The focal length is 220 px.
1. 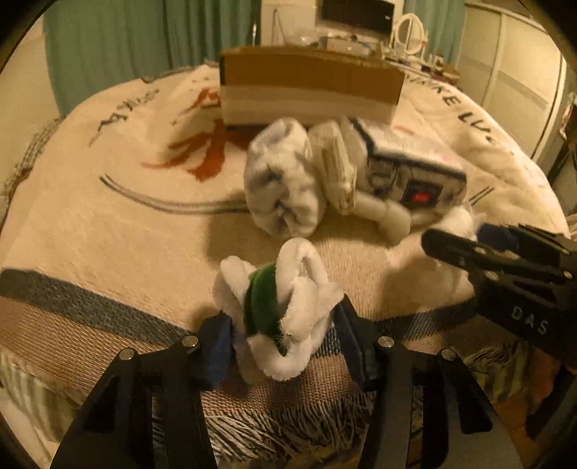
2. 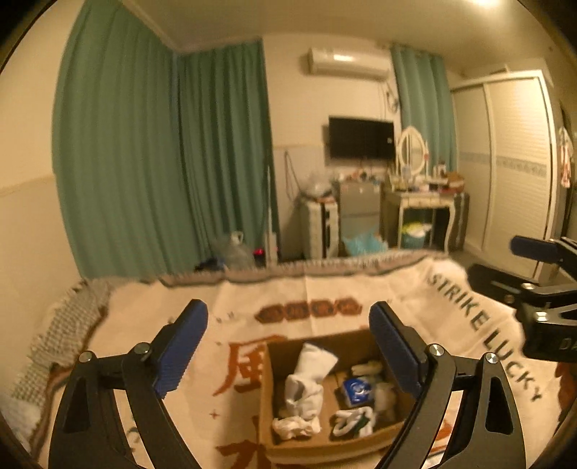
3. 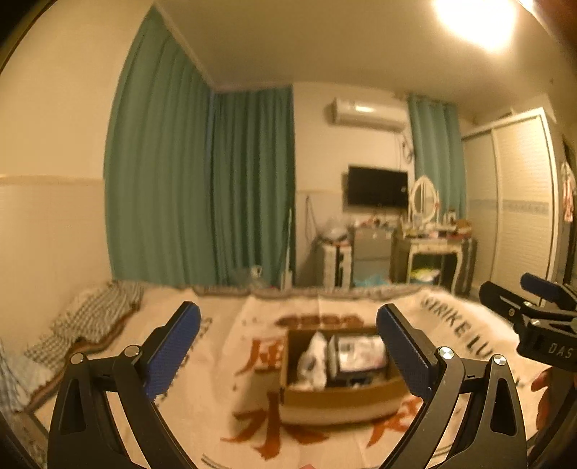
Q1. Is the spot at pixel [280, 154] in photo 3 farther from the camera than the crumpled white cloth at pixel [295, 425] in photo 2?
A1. yes

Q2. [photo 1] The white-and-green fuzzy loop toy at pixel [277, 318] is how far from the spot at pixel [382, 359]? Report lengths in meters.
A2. 0.043 meters

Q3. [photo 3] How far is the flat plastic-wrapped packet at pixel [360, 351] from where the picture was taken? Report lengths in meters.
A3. 0.376 meters

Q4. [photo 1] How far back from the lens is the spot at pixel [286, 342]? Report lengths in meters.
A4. 0.077 meters

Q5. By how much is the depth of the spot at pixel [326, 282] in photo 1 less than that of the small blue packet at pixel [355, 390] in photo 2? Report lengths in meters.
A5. 0.195 meters

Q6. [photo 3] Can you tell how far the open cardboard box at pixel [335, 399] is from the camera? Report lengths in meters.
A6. 0.255 meters

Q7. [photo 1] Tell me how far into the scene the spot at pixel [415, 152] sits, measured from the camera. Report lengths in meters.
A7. 0.142 meters

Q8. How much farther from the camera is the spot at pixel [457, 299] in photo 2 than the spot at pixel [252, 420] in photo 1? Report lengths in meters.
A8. 0.291 meters

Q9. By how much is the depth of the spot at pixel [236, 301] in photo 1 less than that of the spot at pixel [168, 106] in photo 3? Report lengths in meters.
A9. 1.160 meters

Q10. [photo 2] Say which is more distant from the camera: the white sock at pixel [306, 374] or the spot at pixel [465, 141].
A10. the spot at pixel [465, 141]

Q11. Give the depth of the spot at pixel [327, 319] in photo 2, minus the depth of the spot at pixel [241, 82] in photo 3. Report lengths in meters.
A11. -1.555 meters

